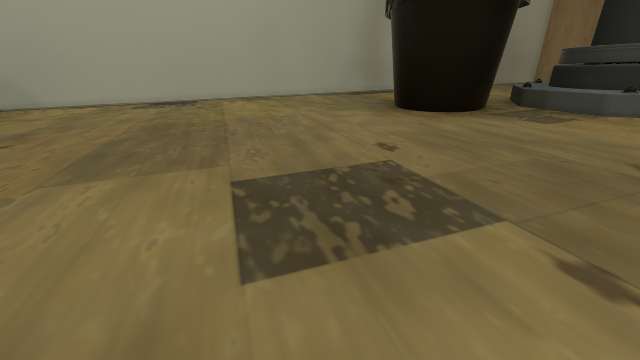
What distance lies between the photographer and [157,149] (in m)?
0.410

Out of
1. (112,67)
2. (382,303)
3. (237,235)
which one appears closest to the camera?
(382,303)

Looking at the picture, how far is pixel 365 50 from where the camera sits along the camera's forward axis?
3.980 feet

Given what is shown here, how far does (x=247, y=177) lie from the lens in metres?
0.294

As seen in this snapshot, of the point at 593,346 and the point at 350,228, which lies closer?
the point at 593,346

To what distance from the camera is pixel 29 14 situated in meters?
0.842

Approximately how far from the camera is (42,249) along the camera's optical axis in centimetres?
18.1

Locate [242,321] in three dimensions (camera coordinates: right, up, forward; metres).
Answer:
(-0.035, -0.065, 0.126)

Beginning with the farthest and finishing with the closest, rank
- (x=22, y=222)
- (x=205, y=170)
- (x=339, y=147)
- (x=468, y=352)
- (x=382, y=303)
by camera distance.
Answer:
(x=339, y=147) → (x=205, y=170) → (x=22, y=222) → (x=382, y=303) → (x=468, y=352)

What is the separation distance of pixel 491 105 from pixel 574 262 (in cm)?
73.7

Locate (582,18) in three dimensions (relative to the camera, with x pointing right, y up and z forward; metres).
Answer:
(1.269, 0.780, 1.331)

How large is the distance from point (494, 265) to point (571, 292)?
0.109ft

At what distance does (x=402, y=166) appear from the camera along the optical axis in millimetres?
315

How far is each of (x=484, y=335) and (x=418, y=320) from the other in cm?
2.6

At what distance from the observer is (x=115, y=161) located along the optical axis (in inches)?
14.13

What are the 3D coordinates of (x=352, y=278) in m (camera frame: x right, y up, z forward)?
(0.018, -0.053, 0.150)

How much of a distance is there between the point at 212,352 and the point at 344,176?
20.5 centimetres

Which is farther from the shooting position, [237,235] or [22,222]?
[22,222]

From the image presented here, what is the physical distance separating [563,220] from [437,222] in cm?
9.1

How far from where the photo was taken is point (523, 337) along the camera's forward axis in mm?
115

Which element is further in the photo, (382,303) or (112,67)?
(112,67)

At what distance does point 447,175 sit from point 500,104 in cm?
65.6

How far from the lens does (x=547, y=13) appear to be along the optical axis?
145.6 centimetres
